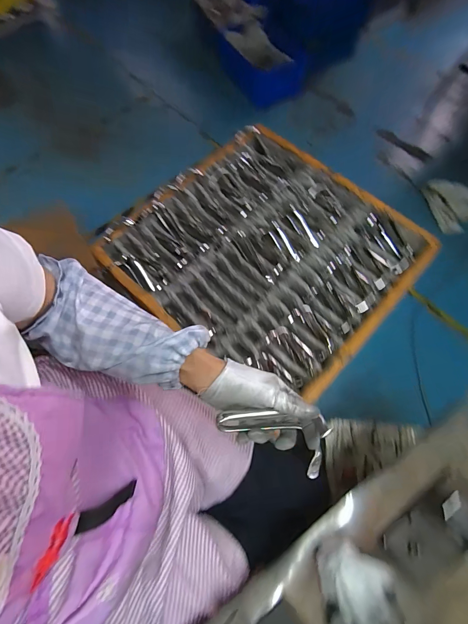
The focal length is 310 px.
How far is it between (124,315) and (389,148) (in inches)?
78.80

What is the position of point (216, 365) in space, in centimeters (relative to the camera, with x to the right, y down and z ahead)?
(-1.9, 6.1, 34.8)

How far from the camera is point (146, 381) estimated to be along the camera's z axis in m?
0.360

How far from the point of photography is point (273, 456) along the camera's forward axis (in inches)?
22.68

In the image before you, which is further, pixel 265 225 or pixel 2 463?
pixel 265 225

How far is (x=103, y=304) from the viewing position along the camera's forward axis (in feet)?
1.240

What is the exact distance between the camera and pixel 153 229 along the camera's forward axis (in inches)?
28.14

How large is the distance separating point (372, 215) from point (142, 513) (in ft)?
2.376

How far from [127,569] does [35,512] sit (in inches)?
7.15

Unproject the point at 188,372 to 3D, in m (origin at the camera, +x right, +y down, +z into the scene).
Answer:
(-0.054, 0.071, 0.362)

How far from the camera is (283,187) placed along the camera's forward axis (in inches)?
28.77

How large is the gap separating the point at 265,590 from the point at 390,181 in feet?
6.044

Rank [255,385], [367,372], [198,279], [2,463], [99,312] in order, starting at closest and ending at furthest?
[2,463] → [255,385] → [99,312] → [198,279] → [367,372]

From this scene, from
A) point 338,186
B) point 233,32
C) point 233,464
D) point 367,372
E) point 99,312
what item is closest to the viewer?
point 99,312

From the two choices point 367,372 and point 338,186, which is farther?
point 367,372

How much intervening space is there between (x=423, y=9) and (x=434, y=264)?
162.5 cm

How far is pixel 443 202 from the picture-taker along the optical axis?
1637mm

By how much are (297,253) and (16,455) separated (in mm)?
597

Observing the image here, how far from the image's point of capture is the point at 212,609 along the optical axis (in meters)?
0.399

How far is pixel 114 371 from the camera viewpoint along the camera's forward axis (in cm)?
36.3

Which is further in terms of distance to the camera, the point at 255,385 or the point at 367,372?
the point at 367,372

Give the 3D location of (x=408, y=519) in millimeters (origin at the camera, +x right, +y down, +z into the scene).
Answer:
(209, 248, 367)

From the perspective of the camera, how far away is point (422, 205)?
1.685 m
